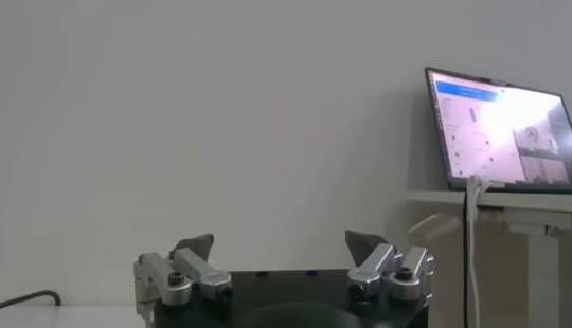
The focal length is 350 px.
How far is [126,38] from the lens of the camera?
57.6cm

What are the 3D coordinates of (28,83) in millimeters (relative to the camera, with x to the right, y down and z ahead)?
(-410, -129, 532)

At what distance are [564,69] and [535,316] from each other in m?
0.614

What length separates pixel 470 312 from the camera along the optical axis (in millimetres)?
466

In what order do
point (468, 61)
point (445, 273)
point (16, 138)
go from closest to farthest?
point (16, 138) < point (445, 273) < point (468, 61)

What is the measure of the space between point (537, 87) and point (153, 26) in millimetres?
844

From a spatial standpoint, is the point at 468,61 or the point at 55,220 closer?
the point at 55,220

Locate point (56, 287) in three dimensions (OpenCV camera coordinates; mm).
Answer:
(-366, 197, 536)

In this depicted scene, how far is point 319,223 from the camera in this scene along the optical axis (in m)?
0.662

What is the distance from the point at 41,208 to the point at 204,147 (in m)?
0.276

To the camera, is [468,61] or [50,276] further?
[468,61]

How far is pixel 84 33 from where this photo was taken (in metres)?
0.556

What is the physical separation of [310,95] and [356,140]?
125 millimetres

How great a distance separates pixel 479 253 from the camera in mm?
597

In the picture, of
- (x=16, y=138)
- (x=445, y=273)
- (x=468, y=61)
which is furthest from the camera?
(x=468, y=61)

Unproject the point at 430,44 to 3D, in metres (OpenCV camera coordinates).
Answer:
(0.306, -0.253, 0.750)

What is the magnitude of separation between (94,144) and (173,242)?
0.685 feet

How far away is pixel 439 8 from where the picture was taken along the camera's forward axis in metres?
0.759

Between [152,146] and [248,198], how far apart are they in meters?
0.190

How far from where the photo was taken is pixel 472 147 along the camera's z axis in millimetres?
654

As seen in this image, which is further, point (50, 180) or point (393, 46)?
point (393, 46)

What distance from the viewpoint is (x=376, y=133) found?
705mm

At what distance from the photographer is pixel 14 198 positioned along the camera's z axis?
0.525 m
